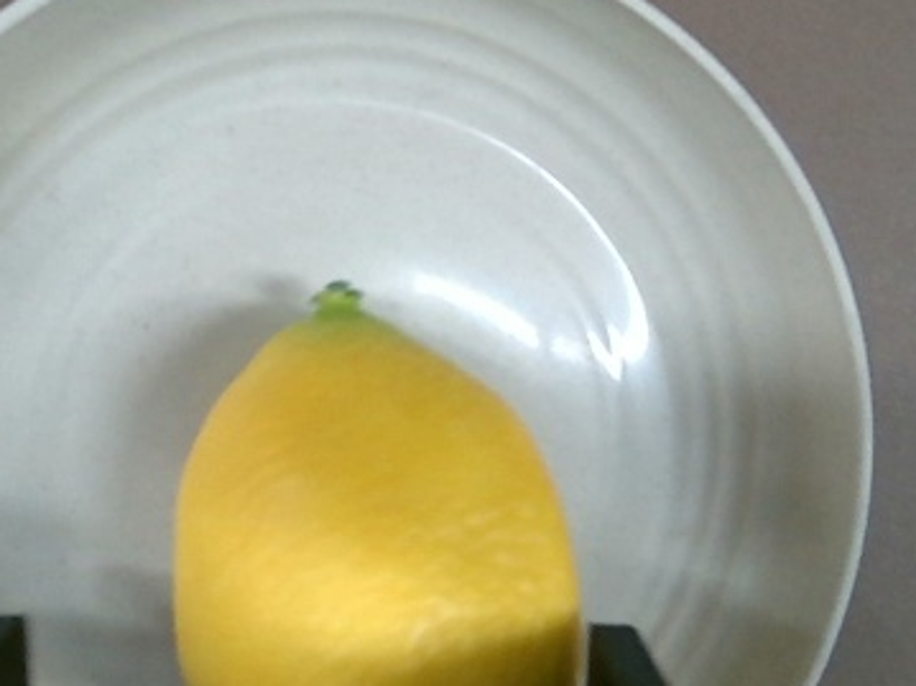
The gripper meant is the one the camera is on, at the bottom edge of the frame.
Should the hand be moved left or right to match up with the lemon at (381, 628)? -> right
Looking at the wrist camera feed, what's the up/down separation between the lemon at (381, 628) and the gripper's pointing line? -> 0.023 m up
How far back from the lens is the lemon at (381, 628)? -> roughly 0.128 m
